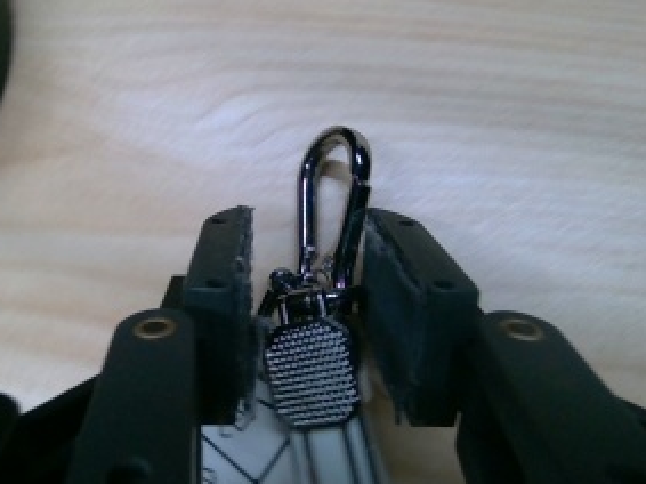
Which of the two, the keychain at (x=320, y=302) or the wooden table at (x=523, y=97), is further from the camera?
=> wooden table
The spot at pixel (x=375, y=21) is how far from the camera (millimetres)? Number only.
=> 131
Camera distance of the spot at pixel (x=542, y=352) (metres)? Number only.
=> 0.068
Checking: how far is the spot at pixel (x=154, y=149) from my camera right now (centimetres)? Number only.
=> 12.6
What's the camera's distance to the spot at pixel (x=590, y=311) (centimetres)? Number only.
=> 11.2
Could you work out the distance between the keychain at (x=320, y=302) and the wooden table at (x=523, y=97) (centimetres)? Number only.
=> 7.4
